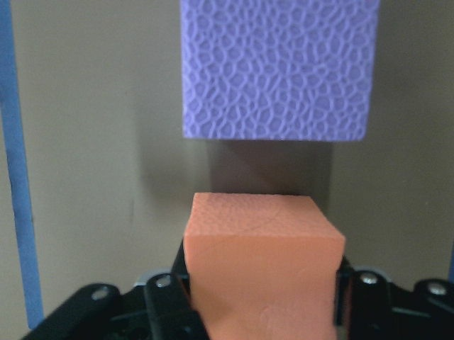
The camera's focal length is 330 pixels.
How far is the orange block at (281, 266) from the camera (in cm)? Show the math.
Real size ≈ 5.5 cm
Edges: (186, 266), (338, 266)
Apparent size = 338 - 186 = 152 px
Distance = focal length × real size / apparent size = 330 × 5.5 / 152 = 11.9 cm
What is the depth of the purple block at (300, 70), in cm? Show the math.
Real size ≈ 5.7 cm
Edges: (182, 70), (372, 70)
Apparent size = 372 - 182 = 190 px
Distance = focal length × real size / apparent size = 330 × 5.7 / 190 = 9.9 cm
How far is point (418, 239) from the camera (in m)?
0.181
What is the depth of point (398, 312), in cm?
9.6
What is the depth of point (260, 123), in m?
0.103
